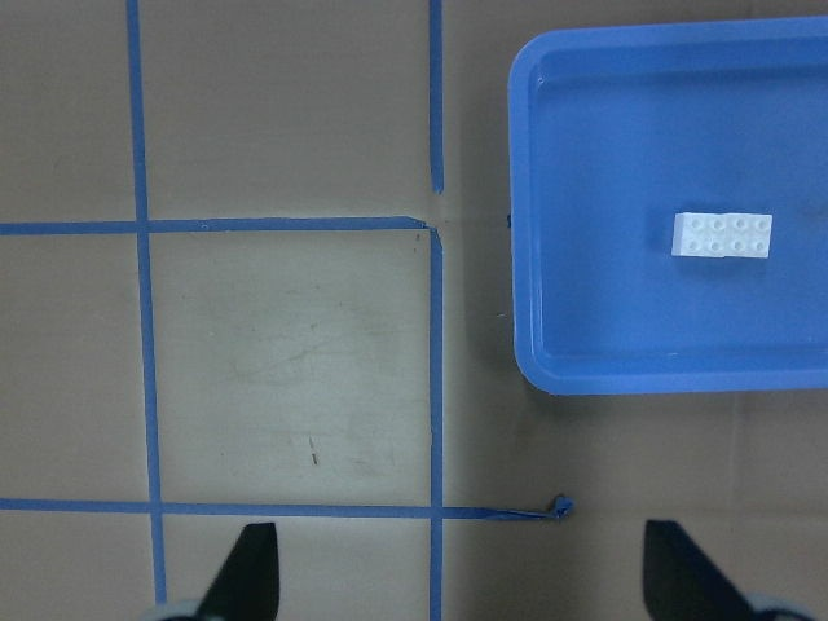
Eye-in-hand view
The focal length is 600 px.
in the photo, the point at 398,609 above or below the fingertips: below
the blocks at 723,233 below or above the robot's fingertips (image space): above
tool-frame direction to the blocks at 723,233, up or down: up
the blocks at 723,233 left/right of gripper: right
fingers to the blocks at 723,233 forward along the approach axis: 0.298m
